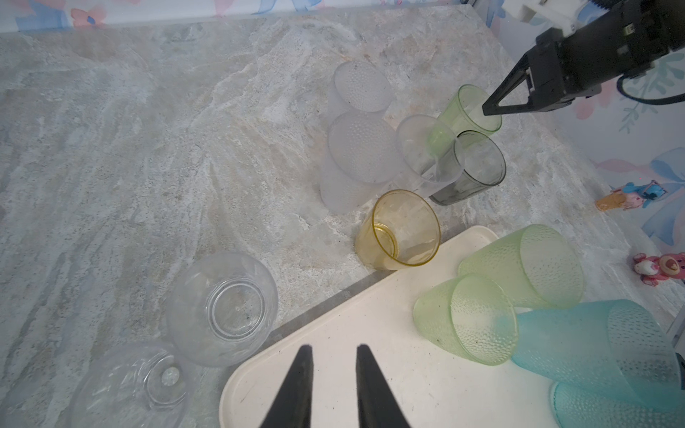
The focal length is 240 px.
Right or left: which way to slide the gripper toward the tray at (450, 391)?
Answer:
Aligning the TCP with the tray at (450, 391) requires a shift to the right.
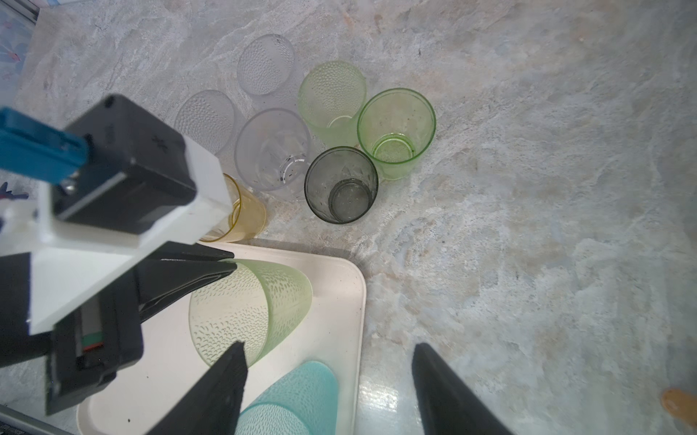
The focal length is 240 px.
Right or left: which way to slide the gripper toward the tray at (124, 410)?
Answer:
Aligning the TCP with the tray at (124, 410) requires a shift to the left.
